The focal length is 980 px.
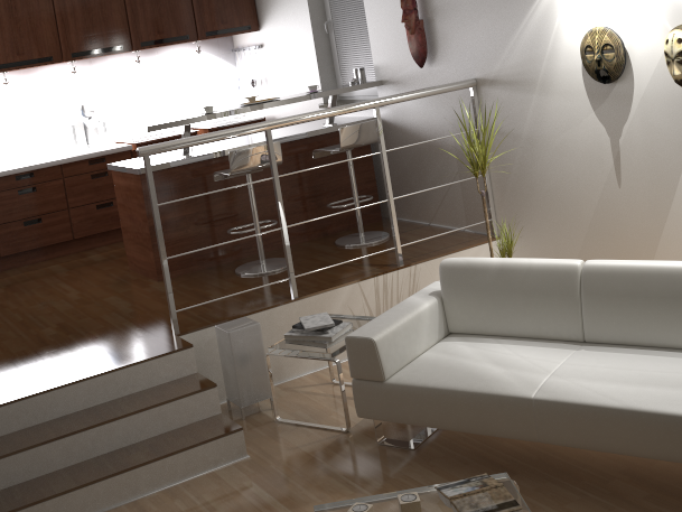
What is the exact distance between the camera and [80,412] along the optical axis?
16.3 ft

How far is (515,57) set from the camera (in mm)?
5951

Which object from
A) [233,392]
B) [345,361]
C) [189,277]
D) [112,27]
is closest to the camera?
[233,392]

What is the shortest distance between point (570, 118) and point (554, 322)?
152 centimetres

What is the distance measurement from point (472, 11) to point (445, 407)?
282cm

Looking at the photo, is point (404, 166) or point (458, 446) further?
point (404, 166)

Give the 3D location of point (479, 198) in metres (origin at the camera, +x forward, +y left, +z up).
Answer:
(6.64, -0.92, 0.39)

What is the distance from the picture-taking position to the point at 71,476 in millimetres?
4626

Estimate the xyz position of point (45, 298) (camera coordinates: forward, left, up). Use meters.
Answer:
(6.74, 2.03, -0.29)

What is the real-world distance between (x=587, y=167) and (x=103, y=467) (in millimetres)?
3083

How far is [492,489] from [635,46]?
8.58 ft

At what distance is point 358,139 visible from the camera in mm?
6710

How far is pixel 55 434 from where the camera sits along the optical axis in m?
4.73

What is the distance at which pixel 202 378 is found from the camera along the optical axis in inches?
205

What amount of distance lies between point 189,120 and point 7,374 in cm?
214

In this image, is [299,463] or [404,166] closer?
[299,463]

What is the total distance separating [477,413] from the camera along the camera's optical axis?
4.34 m

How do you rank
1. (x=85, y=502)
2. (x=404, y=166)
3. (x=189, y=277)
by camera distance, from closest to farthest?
(x=85, y=502)
(x=189, y=277)
(x=404, y=166)

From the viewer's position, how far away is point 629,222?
18.2 ft

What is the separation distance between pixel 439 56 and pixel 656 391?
3.20 m

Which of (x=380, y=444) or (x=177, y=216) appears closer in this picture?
(x=380, y=444)

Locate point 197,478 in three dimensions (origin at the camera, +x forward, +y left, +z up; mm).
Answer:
(4785, 677, -1027)

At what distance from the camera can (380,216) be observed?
7597 mm
